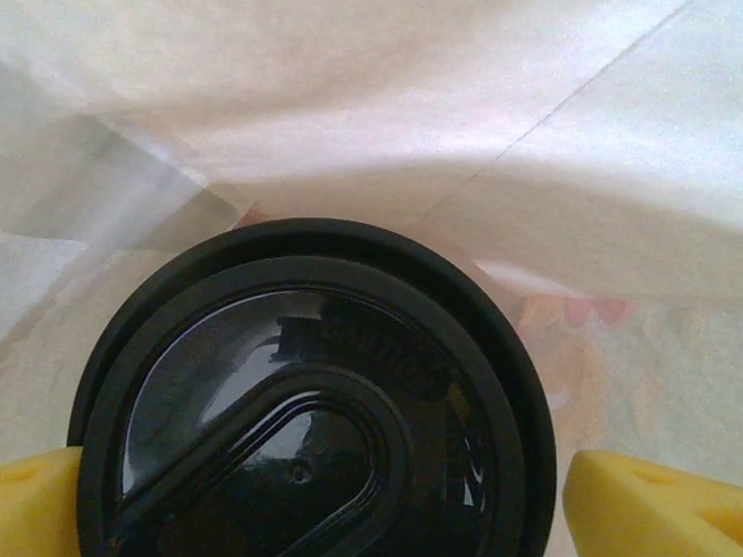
Q1. Am I, at my fingertips, closer than 27 mm to the takeout coffee at [309, 426]?
A1. yes

